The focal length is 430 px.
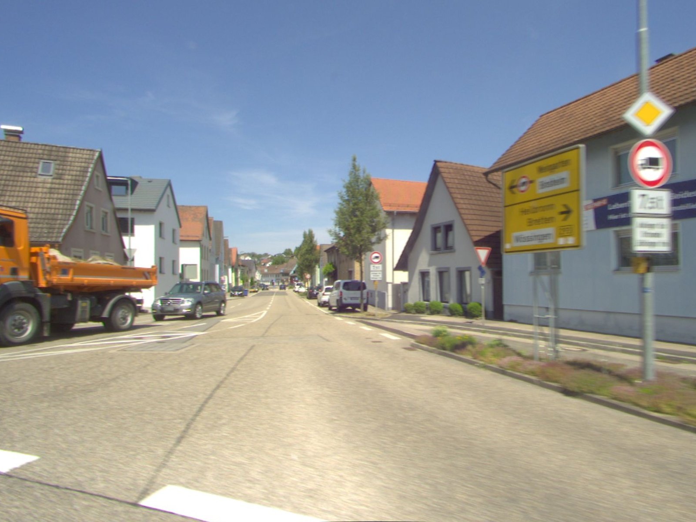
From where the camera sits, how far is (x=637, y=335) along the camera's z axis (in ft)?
41.0

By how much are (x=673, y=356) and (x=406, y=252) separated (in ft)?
52.8

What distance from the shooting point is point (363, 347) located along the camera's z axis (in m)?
10.1

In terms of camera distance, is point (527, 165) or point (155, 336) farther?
point (155, 336)

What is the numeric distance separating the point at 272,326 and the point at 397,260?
17176mm

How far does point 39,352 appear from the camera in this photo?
8783 mm

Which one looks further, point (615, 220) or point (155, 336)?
point (615, 220)

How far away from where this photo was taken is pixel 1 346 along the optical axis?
9.74 metres

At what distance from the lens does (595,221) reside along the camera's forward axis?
13775 mm

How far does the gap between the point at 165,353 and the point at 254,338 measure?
10.8 ft

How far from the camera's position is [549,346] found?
11.9 m

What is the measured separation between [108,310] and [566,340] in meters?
13.5

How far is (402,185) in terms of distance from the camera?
35227 millimetres

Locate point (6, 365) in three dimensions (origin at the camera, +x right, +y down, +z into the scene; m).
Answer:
(-5.59, 1.65, 7.33)

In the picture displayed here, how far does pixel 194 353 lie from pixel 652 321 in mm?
12572

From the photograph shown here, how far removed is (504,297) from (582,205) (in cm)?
1226

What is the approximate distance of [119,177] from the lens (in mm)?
33153

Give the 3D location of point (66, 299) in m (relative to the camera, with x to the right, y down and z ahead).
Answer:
(-7.18, 0.96, 11.35)

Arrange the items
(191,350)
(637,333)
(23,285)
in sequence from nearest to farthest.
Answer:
(191,350), (23,285), (637,333)

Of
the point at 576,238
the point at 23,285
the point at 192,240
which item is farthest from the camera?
the point at 192,240

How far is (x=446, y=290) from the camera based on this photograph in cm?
2224

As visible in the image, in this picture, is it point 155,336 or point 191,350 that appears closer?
point 191,350

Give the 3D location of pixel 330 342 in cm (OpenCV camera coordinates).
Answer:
(-44, 200, 1082)
